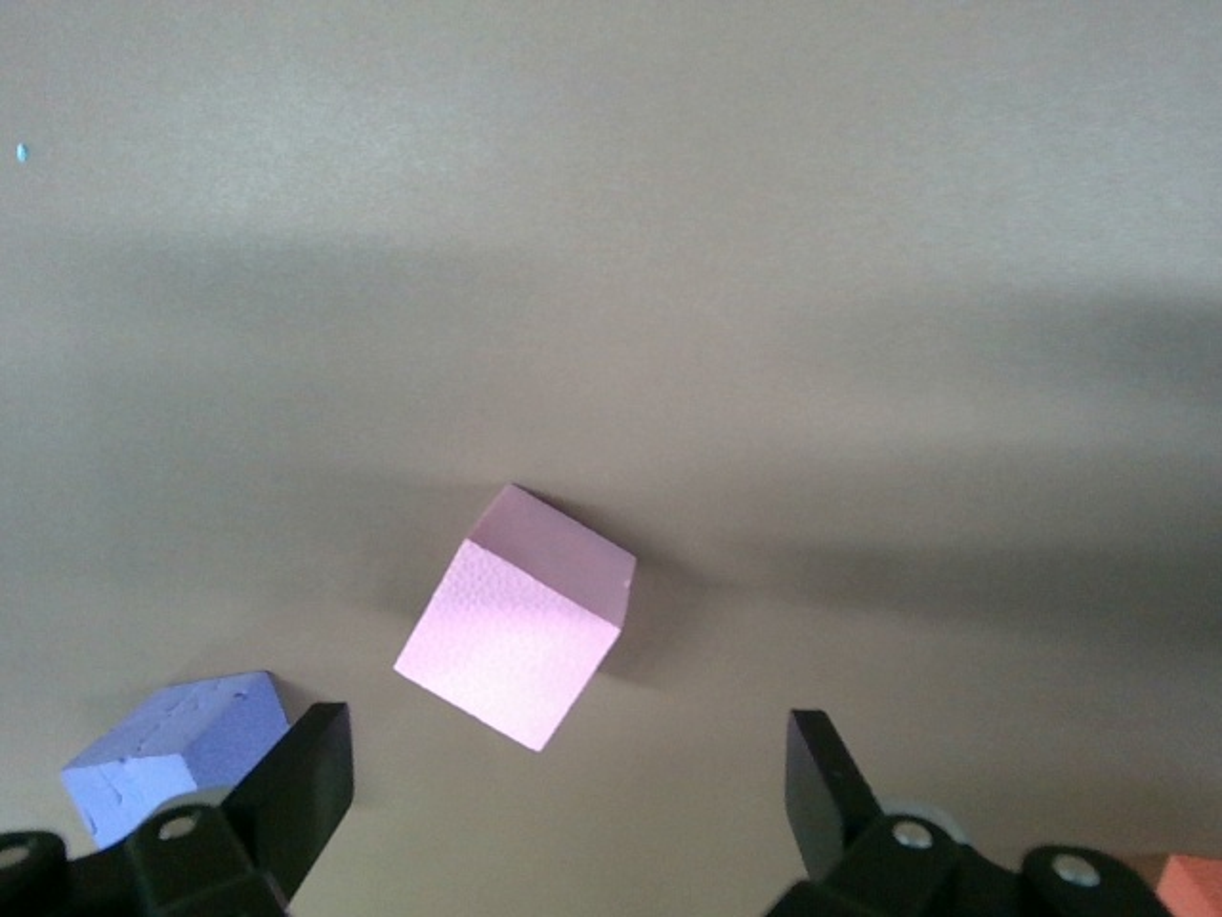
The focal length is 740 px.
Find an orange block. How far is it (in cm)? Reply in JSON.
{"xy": [1190, 887], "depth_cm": 30.0}
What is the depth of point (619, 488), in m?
0.29
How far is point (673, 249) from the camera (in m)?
0.26
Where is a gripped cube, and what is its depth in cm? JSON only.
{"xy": [197, 736], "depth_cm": 30.1}
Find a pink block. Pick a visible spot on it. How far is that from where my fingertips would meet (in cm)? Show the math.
Where the fingertips would meet: at (570, 746), depth: about 16.4 cm
Pink block: at (516, 631), depth: about 24.9 cm
Ahead = object depth - fingertip depth = 24.9 - 16.4 = 8.5 cm
Right of the fingertips: about -2.3 cm
Down from the fingertips: about -0.7 cm
Distance = sqrt(ahead^2 + right^2 + down^2) = sqrt(8.5^2 + (-2.3)^2 + (-0.7)^2) = 8.8 cm
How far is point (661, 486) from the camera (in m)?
0.29
